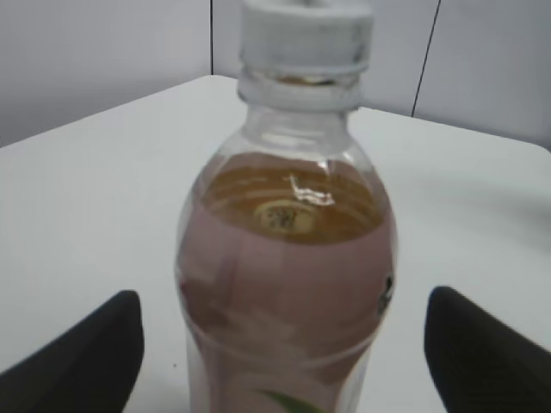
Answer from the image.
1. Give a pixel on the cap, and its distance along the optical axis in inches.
<306, 39>, 25.9 inches
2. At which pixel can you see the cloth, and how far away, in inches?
The camera can't see the cloth from here.
